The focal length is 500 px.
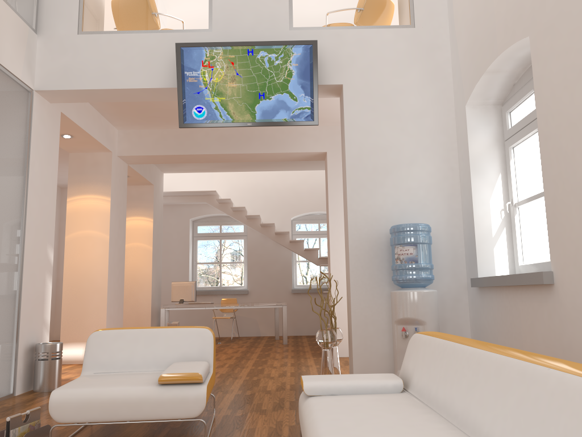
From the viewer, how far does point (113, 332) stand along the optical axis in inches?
144

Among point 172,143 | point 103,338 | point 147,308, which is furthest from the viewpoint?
point 147,308

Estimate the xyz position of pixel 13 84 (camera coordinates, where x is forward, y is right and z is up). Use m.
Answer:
(4.79, -2.64, 1.27)

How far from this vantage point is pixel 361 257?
487 cm

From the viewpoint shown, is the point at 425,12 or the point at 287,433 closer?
the point at 287,433

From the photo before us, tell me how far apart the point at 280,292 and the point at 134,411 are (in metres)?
8.24

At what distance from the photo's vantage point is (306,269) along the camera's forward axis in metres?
13.3

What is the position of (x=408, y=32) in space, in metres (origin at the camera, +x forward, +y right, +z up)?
(5.22, 1.22, 1.92)

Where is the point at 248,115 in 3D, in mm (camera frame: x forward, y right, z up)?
(5004, -420, 1024)

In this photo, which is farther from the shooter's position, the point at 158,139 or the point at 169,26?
the point at 158,139

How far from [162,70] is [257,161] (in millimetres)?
3015

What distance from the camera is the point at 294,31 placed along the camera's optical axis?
5.23 metres

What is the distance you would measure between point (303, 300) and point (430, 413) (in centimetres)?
904

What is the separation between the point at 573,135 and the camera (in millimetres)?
2968

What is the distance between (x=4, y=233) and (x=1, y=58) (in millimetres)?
1582

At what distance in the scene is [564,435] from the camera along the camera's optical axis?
1293 millimetres

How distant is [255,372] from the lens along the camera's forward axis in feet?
19.1

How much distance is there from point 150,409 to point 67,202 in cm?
509

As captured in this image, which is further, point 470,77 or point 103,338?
point 470,77

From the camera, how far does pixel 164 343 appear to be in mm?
3644

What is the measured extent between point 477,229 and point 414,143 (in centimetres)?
106

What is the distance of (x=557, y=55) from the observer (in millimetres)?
3126

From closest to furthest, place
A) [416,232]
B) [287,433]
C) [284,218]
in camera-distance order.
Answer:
[287,433], [416,232], [284,218]
